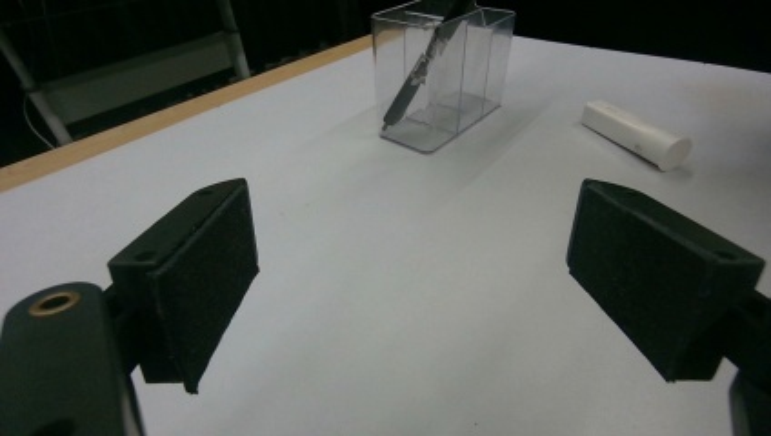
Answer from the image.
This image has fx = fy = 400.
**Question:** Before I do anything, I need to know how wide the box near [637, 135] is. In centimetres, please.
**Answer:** approximately 2.3 centimetres

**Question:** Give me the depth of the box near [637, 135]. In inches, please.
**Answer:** approximately 12.0 inches

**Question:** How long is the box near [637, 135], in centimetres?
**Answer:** approximately 9.0 centimetres

